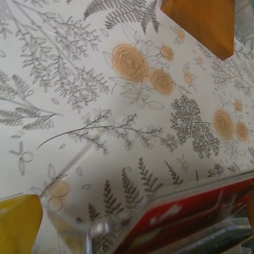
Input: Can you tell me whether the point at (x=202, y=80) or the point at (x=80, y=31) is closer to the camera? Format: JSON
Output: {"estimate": "point at (x=80, y=31)"}
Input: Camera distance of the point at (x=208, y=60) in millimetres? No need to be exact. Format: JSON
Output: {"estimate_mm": 273}
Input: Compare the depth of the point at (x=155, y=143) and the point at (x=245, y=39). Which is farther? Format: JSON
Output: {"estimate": "point at (x=245, y=39)"}
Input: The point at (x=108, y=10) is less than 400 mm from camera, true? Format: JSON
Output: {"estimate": true}
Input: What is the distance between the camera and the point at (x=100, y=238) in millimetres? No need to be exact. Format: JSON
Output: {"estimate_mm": 152}
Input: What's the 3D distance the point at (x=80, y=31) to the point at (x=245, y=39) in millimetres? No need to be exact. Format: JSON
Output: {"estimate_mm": 287}
